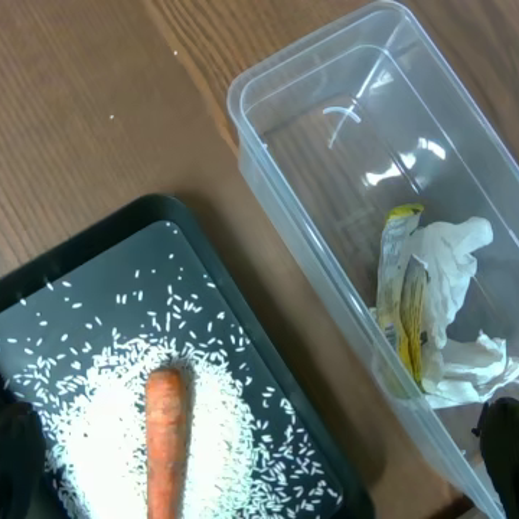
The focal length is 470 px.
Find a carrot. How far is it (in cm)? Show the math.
Position in the image: (166, 402)
Edges: (147, 444), (186, 444)
Size in the image = 186 − 147 = 39 px
Physical size ≈ 2.6 cm
Depth = focal length × physical size / size in the image = 470 × 2.6 / 39 = 31.3 cm
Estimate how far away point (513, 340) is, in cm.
36.1
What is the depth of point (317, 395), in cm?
34.9
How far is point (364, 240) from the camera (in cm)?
36.7
